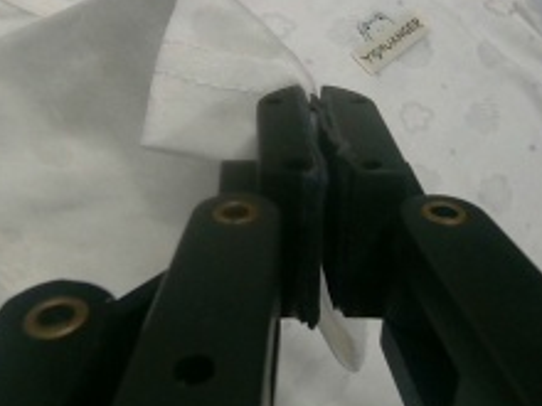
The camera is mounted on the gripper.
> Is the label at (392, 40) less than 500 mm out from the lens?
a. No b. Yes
b.
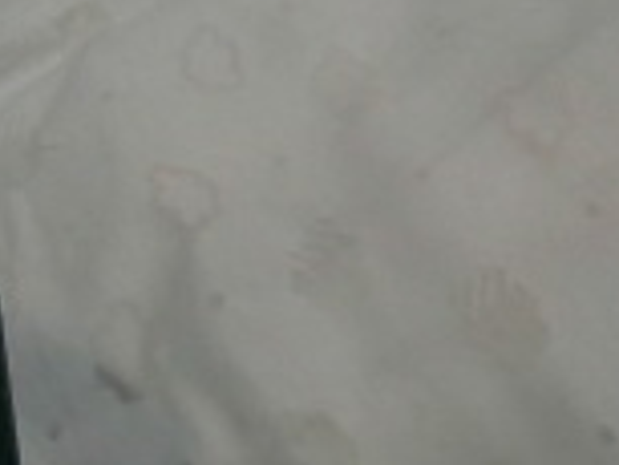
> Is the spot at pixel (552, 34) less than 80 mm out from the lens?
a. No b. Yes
a.
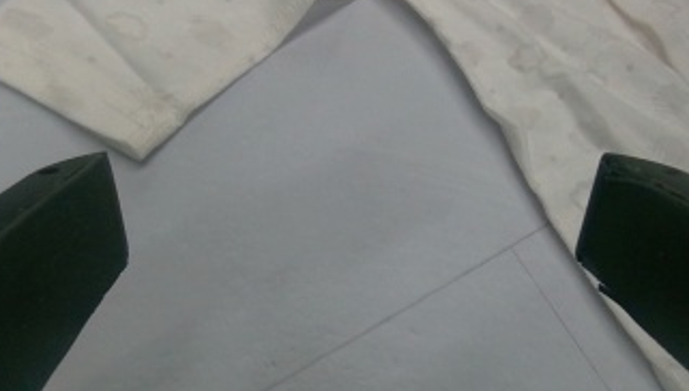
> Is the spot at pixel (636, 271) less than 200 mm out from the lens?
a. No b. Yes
b.
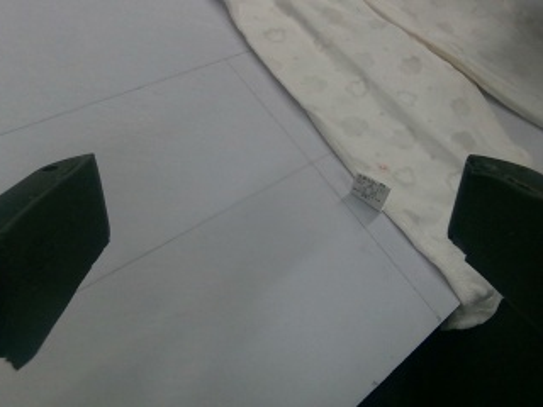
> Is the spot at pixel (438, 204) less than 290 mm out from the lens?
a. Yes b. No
a.
